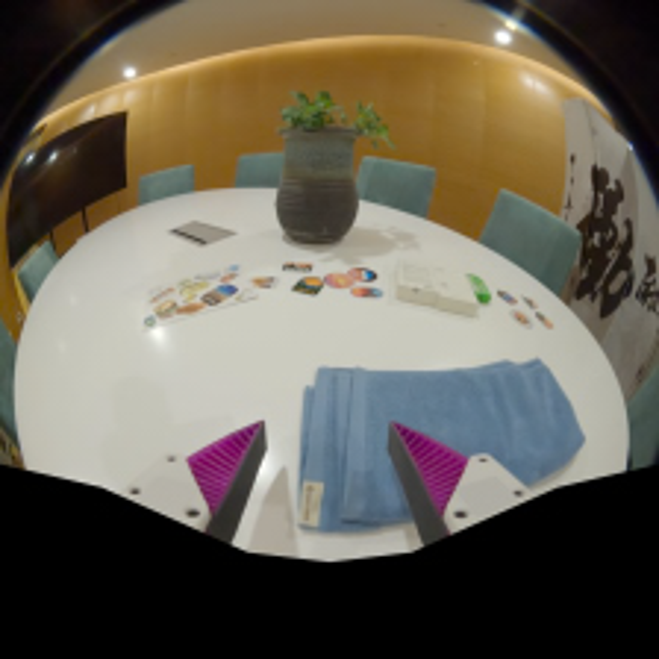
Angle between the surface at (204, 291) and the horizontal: 0 deg
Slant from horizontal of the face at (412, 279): 1 deg
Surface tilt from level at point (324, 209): 86 deg
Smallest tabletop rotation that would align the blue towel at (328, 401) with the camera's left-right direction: 87 deg
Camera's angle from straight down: 50 deg
